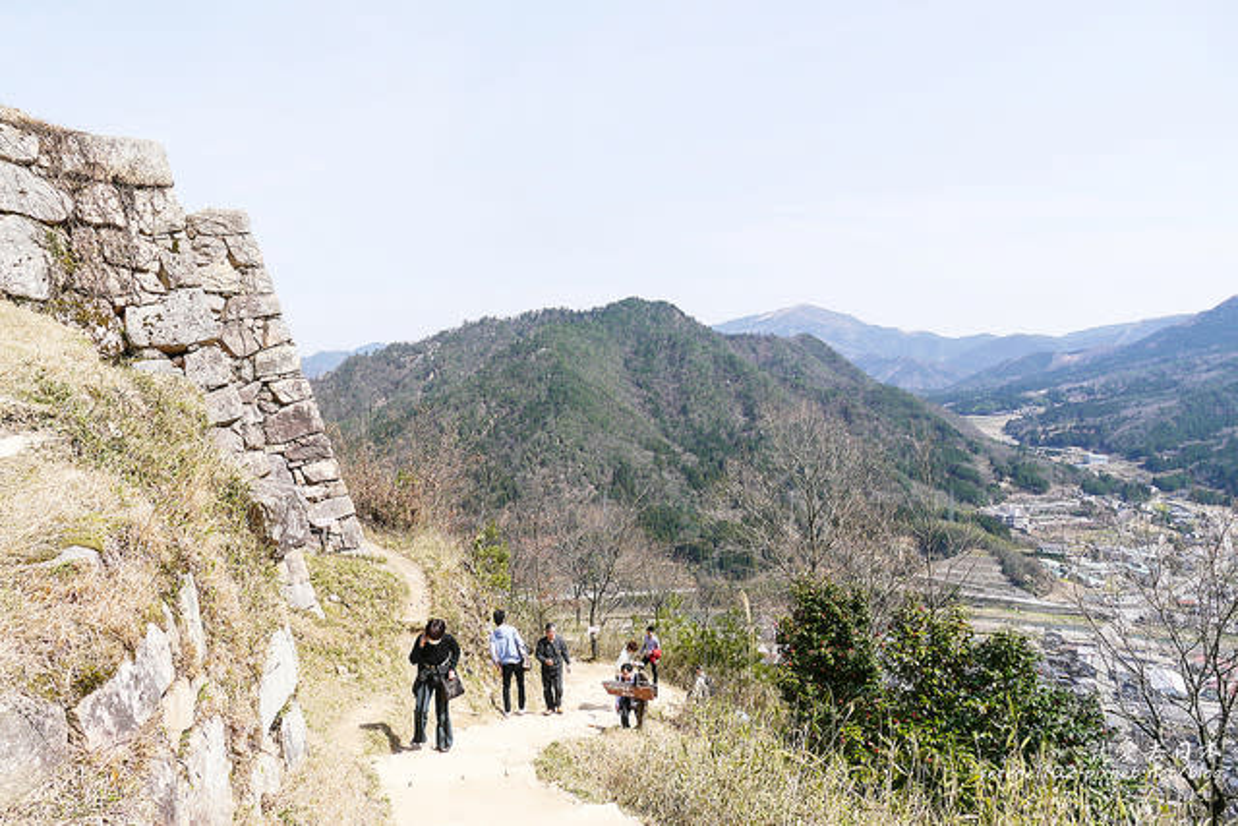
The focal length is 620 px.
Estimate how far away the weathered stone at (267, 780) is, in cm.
391.2
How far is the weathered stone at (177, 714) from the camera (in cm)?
309.2
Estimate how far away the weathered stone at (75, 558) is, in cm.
286.3
